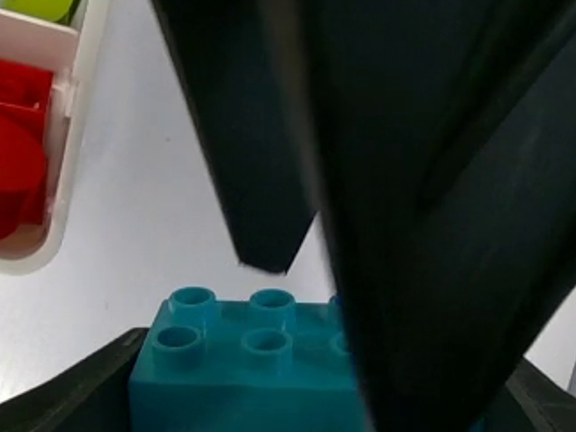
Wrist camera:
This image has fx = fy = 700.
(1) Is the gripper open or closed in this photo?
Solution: Open
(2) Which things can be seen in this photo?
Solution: Teal toy brick, white tray, red and lime-green pieces, black gripper parts, pale surface
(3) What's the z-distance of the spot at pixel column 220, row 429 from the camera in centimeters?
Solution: Roughly 12 cm
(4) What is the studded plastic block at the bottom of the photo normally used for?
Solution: Building toy structures
